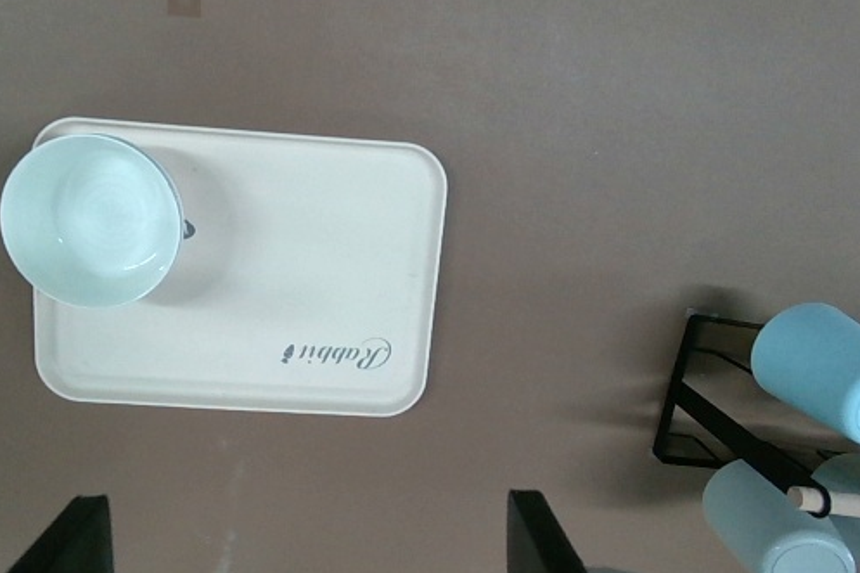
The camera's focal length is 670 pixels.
Q1. What distance is the bowl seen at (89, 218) from the robot's fingertips?
A1. About 381 mm.

Q2. What distance is the tray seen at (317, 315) from the robot's fingertips?
A2. About 368 mm.

Q3. What distance is the blue cup from the robot's fingertips?
A3. About 397 mm.

